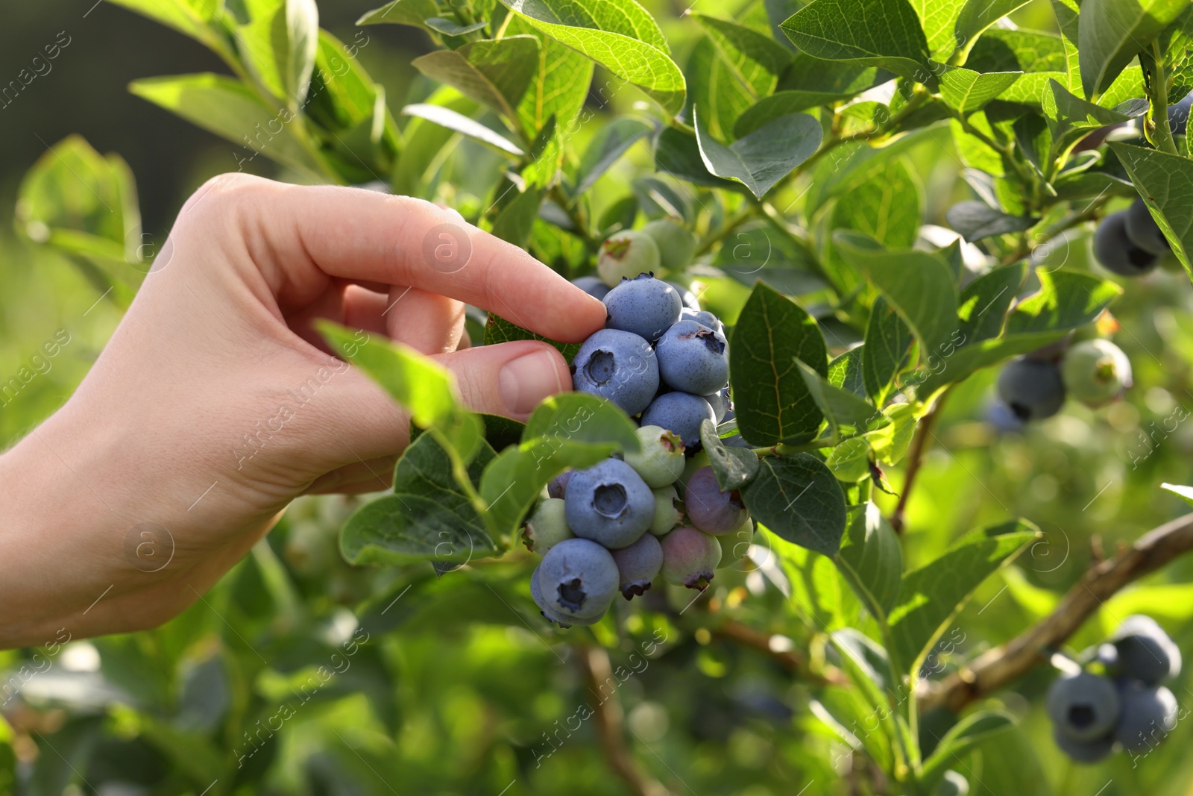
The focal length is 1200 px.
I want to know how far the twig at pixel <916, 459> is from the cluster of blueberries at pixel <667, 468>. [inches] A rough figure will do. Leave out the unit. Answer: 4
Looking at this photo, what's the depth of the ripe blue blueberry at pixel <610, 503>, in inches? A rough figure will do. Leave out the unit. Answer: 8
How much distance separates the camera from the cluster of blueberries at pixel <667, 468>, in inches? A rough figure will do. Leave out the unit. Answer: 8
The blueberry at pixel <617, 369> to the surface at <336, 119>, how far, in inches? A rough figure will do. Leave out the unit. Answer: 6
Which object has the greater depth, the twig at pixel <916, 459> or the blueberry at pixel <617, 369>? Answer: twig
